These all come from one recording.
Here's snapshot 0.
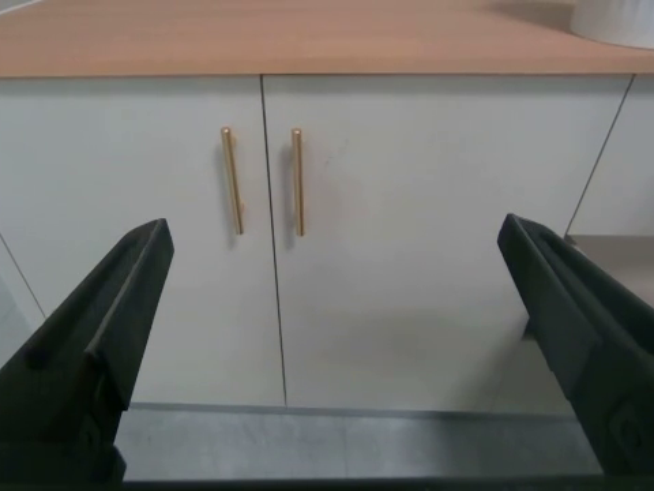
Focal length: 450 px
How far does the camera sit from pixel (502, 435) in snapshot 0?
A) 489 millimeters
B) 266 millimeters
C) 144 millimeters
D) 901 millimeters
D
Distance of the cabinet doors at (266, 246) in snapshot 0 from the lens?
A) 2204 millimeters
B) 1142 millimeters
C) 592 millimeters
C
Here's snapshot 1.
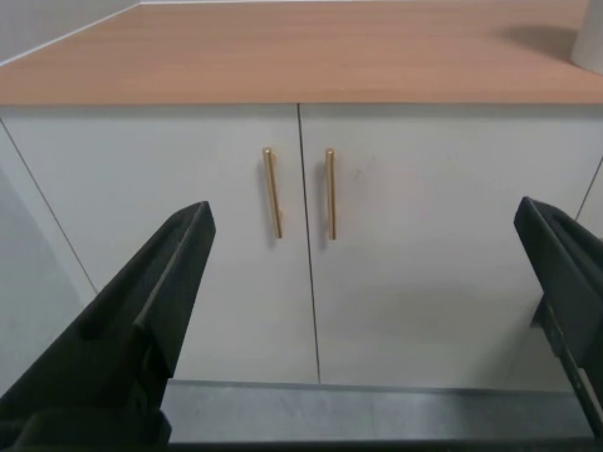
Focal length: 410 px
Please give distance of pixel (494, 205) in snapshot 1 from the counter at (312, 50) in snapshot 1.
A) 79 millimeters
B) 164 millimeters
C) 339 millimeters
C
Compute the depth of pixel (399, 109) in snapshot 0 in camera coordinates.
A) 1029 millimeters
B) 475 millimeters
B
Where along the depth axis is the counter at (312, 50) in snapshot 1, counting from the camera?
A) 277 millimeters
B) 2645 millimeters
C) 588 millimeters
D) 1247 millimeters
C
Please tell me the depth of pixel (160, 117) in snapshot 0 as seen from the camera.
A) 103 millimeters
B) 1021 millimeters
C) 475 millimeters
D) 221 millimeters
C
